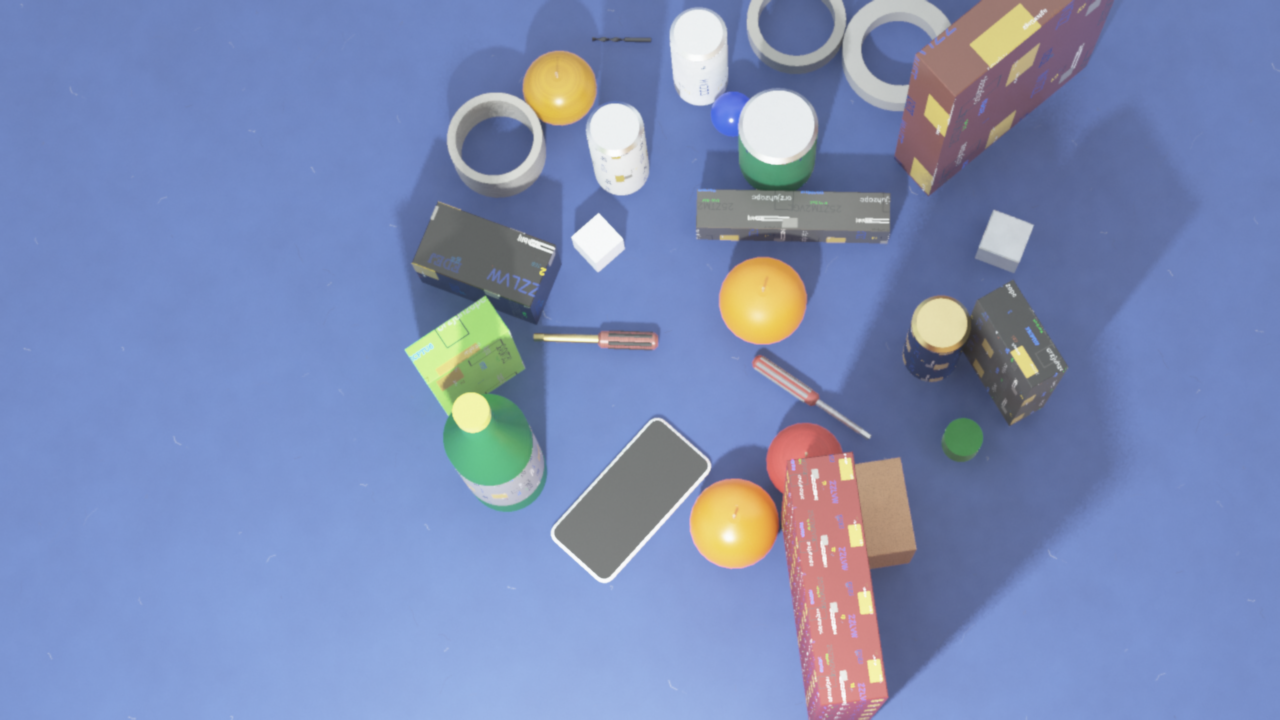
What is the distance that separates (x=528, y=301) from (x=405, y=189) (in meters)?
0.20

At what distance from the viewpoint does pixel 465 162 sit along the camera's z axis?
226.1cm

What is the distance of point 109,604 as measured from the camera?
218.2 cm

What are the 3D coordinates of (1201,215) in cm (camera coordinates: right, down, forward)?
(54.0, -13.9, 221.6)

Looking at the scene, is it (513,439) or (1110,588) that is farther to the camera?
(1110,588)

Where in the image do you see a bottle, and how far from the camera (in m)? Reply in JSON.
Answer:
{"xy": [495, 451], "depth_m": 1.973}

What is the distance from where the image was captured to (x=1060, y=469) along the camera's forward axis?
2169 millimetres

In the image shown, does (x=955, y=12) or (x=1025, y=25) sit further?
(x=955, y=12)

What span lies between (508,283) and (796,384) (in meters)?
0.29

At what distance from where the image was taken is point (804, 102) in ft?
7.03

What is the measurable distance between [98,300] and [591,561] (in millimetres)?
549

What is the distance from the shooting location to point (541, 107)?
2.22 m

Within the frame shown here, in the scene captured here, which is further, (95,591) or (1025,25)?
(95,591)

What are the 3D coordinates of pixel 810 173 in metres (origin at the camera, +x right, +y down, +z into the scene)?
(0.165, -0.180, 2.226)

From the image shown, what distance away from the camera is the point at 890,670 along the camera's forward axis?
213.6 centimetres

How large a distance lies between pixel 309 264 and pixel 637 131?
1.191 ft

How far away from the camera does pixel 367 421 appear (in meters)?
2.21

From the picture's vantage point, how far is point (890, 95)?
2231 mm
